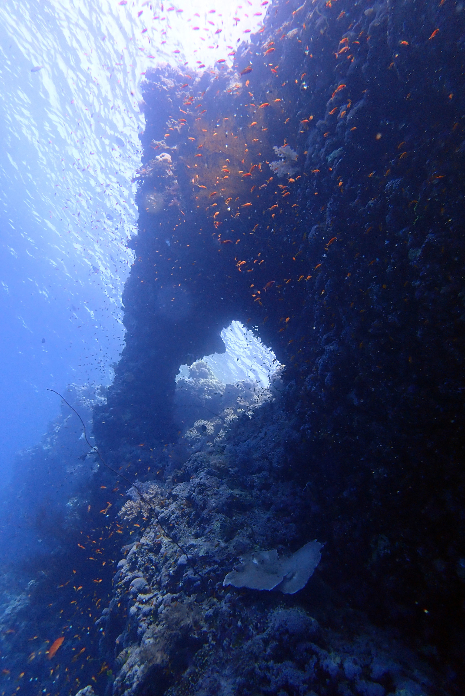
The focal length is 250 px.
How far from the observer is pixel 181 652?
4023mm

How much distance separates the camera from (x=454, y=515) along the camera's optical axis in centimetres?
309

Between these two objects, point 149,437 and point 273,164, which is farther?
point 149,437

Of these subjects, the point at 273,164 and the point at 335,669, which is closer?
the point at 335,669

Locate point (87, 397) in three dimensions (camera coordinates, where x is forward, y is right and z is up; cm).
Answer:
(2630, -1544, -531)

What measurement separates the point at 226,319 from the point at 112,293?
1104 inches

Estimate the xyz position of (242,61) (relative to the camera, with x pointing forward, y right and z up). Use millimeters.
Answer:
(9305, 390, 10805)

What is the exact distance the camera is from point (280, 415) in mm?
7949

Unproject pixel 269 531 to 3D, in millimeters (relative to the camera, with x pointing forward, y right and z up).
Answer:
(5137, 776, -3818)

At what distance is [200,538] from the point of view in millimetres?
5469

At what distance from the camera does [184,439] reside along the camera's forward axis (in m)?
11.7

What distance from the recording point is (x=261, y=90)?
8367mm

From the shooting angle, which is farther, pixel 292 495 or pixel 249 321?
pixel 249 321

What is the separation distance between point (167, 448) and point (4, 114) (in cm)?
2320

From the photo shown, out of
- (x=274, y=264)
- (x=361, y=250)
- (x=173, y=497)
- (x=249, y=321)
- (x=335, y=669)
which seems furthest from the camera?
(x=249, y=321)

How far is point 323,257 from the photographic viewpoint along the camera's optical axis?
591cm

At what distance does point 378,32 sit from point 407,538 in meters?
8.41

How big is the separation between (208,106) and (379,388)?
1269 cm

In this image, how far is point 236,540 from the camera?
5047 millimetres

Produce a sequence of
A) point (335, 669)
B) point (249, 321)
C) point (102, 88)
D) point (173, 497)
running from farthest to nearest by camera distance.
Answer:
1. point (102, 88)
2. point (249, 321)
3. point (173, 497)
4. point (335, 669)

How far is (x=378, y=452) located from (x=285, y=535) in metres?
2.63

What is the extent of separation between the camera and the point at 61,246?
27.7 m

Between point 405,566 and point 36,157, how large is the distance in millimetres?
28233
